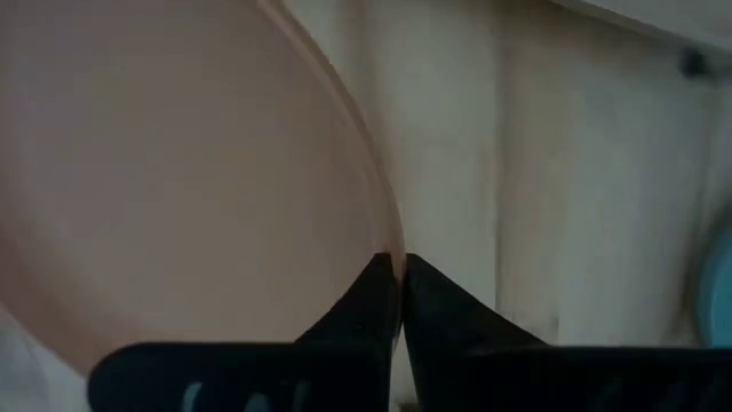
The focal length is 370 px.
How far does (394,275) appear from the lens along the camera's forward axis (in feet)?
0.296

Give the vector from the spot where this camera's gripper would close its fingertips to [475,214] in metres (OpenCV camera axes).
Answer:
(0.055, -0.016, 0.117)

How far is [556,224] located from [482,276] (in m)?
0.056

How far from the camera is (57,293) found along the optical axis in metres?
0.150

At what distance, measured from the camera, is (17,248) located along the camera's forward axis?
0.146m

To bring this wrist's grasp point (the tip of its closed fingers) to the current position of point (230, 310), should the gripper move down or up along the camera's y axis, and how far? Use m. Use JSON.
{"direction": "down", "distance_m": 0.021}

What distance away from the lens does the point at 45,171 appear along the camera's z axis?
0.463 feet

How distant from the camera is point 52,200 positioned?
145 mm

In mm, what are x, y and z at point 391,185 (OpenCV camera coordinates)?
(14, -14, 218)

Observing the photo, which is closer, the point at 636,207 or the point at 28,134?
the point at 28,134

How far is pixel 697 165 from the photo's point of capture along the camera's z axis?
0.751ft

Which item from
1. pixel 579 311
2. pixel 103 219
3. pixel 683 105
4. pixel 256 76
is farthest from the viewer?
pixel 579 311

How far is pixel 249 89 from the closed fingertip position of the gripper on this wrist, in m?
0.077

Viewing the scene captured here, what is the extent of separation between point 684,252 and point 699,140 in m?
0.074

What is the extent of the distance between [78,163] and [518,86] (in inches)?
8.45

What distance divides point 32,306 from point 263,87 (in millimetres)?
132

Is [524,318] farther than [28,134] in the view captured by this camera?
Yes

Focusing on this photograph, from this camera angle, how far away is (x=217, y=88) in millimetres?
123

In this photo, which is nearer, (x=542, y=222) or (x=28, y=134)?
(x=28, y=134)

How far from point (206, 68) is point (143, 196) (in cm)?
5.8

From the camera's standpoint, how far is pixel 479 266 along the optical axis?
0.771 ft

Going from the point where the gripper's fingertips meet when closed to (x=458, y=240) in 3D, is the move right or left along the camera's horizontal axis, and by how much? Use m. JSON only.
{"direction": "right", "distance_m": 0.045}

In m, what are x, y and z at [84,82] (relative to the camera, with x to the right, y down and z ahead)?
(-0.101, -0.045, 0.130)

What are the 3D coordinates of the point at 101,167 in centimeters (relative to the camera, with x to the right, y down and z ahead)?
(-10.3, -1.6, 14.2)

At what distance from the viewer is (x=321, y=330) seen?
0.064 metres

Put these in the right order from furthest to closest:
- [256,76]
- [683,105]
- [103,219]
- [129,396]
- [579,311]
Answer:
[579,311]
[683,105]
[103,219]
[256,76]
[129,396]

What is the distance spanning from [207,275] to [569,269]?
0.217 meters
